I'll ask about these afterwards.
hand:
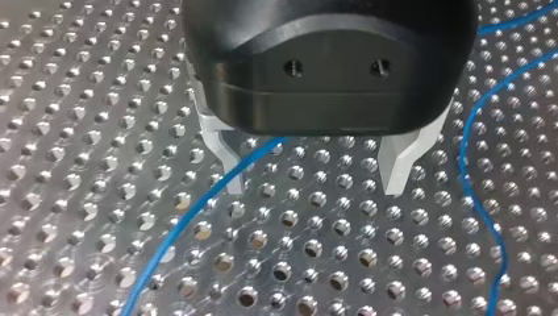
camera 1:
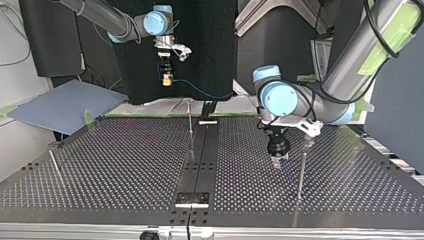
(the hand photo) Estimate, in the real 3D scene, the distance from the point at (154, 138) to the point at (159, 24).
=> Somewhere around 9.5 cm.
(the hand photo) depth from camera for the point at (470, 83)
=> 27.9 cm, roughly.
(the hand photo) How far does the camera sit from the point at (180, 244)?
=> Roughly 19.6 cm from the viewpoint.
